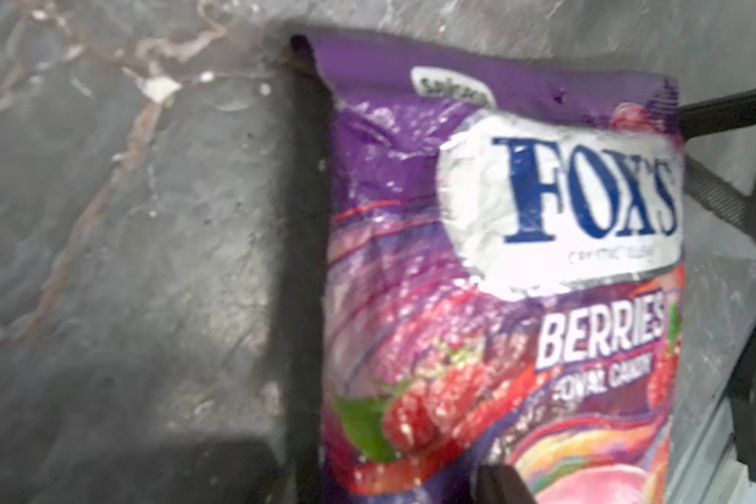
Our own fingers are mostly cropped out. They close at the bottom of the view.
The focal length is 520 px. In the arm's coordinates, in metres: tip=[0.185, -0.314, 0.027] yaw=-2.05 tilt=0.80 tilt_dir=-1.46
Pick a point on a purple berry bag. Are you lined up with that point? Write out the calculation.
Purple berry bag: pixel (506, 287)
Going straight down, the gripper lands at: (377, 500)
Error right in the picture ~ 0.019 m
Error up in the picture ~ 0.037 m
Picture right, in the arm's axes = (cos(yaw), sin(yaw)) = (cos(-2.05), sin(-2.05)) = (-0.461, -0.887)
Picture up, in the arm's axes = (-sin(yaw), cos(yaw)) = (0.887, -0.461)
Move = error right * picture right + error up * picture up = 0.019 * (-0.461, -0.887) + 0.037 * (0.887, -0.461) = (0.024, -0.034) m
Target = tip + move = (0.185, -0.314) + (0.024, -0.034) = (0.209, -0.348) m
Distance to move = sqrt(0.024**2 + (-0.034)**2) = 0.042 m
Lined up (within 0.02 m)? 0.042 >= 0.02, so no
